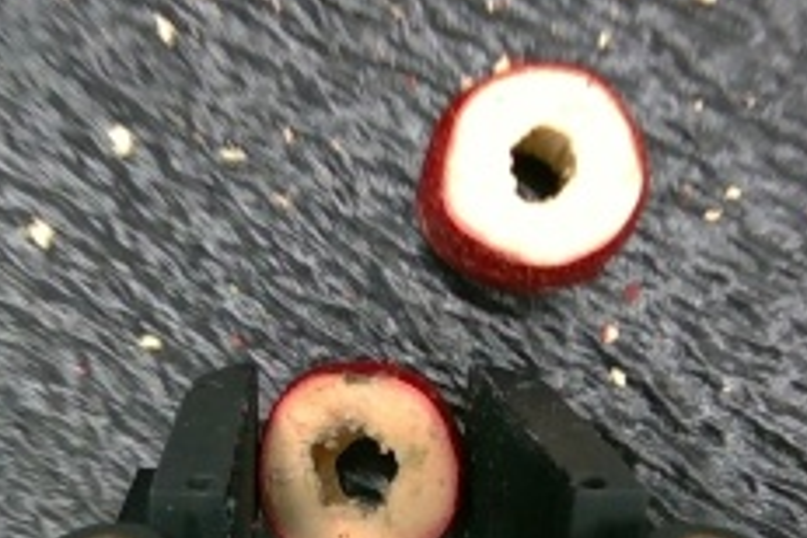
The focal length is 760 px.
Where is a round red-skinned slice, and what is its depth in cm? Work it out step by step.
Location: (358, 448)
Edges: (263, 469), (459, 469)
Size in pixels = 459 − 263 = 196 px
Real size ≈ 2.2 cm
Depth = focal length × real size / size in pixels = 760 × 2.2 / 196 = 8.5 cm
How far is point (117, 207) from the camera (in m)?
0.130
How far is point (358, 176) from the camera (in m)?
0.123
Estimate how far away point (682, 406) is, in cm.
11.0
